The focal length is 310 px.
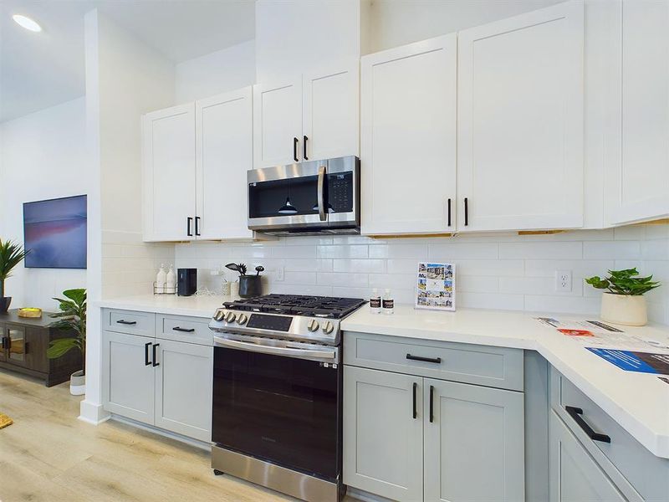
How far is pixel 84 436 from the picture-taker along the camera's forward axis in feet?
7.14

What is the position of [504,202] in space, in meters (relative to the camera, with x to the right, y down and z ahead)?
(0.89, -0.25, 1.61)

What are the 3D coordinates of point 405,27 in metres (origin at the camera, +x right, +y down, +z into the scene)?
(0.50, -1.55, 2.15)

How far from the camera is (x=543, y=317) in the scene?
64.8 inches

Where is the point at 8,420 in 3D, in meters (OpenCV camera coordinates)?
(-2.46, 1.28, 2.34)

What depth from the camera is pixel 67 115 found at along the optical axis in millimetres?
3670

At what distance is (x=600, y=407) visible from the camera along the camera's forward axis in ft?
2.75

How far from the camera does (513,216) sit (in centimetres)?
160

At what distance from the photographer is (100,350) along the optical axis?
92.7 inches

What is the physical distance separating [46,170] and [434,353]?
4905 mm

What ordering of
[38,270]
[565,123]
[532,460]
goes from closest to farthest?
1. [532,460]
2. [565,123]
3. [38,270]

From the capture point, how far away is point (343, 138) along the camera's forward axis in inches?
75.6

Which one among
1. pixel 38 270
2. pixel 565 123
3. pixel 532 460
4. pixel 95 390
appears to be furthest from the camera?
pixel 38 270

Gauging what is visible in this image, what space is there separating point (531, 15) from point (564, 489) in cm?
208

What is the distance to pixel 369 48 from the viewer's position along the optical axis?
6.86 ft

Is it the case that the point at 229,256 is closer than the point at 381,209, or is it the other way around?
the point at 381,209

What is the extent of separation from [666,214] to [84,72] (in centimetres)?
450

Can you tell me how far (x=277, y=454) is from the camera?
1655 mm

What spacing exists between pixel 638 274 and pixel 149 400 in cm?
297

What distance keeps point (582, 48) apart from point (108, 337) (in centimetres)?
340

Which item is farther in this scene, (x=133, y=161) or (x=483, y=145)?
(x=133, y=161)

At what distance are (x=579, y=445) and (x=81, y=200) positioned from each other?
455 cm
